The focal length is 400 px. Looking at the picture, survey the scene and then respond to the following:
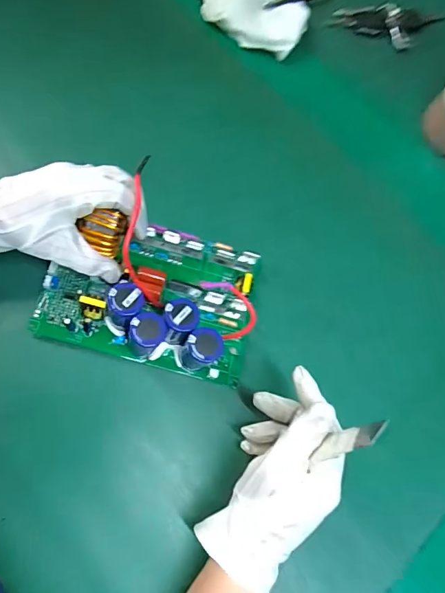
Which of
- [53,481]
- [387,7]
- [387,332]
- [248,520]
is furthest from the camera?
[387,7]

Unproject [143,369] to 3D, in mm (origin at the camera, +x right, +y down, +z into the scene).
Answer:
(-77, 68, 361)

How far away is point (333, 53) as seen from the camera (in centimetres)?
55.1

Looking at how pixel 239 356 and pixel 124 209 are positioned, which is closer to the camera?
pixel 124 209

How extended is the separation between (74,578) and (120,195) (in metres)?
0.31

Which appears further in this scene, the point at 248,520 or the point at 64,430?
the point at 64,430

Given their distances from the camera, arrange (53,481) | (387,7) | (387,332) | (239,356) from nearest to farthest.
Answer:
(53,481), (239,356), (387,332), (387,7)

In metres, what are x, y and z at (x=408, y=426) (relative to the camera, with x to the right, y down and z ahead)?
(0.166, 0.125, 0.417)

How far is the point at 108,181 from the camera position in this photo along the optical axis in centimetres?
32.1

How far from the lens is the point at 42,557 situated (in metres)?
0.30

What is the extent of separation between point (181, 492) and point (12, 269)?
0.25 m

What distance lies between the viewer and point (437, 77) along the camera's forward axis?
58.5cm

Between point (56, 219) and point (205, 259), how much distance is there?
0.510 feet

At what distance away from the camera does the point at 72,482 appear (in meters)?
0.33

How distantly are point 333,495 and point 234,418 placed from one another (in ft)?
0.33

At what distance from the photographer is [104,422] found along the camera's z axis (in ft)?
1.13

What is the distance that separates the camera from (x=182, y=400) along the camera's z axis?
36.3 cm

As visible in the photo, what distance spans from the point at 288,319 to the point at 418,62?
40.2cm

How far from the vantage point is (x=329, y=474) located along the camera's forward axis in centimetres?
30.0

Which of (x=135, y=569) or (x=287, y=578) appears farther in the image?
(x=287, y=578)

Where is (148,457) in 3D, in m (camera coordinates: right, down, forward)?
(-0.070, 0.144, 0.348)

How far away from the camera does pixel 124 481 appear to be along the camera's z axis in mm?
338

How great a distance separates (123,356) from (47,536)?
16.2cm
